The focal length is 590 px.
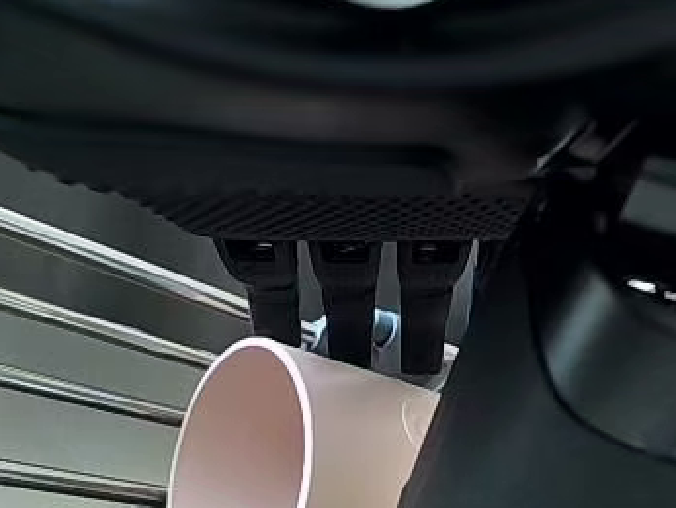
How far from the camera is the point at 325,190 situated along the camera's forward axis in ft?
0.230

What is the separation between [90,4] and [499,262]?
0.049 metres

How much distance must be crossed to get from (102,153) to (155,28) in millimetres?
18

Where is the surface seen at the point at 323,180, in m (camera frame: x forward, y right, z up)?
(0.067, -0.001, 0.008)

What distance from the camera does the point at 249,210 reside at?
91 millimetres

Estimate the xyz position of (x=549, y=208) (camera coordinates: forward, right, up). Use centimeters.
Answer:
(6.5, 2.3, 0.5)

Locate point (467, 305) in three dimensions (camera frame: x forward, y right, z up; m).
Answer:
(0.166, 0.037, -0.015)

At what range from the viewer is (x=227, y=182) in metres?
0.071

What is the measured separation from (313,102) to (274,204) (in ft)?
0.120

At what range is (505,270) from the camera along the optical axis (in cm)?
6.9

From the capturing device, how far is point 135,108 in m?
0.056

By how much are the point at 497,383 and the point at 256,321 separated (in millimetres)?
125

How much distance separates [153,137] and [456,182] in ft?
0.100

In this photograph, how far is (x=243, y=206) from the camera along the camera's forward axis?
9.1 centimetres

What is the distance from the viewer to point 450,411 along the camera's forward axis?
0.071 meters

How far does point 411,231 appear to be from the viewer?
91 millimetres

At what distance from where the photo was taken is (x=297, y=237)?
100 millimetres

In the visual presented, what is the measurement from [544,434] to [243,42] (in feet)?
0.146
